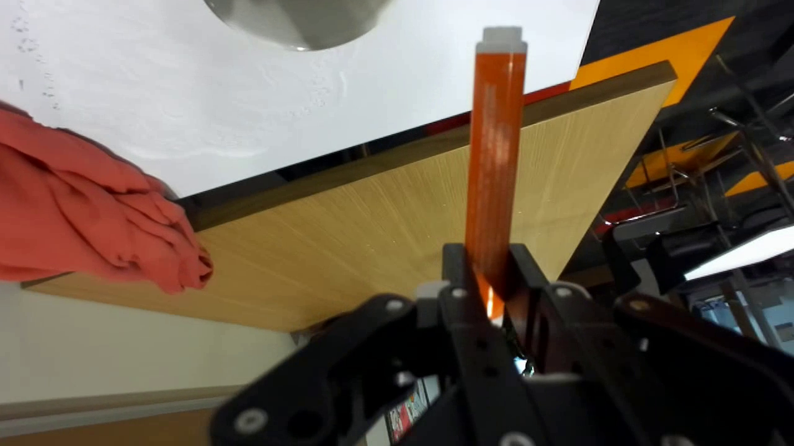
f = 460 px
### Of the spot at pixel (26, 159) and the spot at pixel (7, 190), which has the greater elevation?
It's the spot at pixel (7, 190).

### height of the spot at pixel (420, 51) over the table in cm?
Its height is 0.0 cm.

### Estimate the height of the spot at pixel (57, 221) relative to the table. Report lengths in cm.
Its height is 6.5 cm.

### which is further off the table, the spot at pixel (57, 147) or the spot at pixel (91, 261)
The spot at pixel (91, 261) is higher.

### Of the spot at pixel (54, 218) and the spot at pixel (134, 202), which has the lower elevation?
It's the spot at pixel (134, 202).

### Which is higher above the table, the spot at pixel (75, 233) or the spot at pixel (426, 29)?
It's the spot at pixel (75, 233).

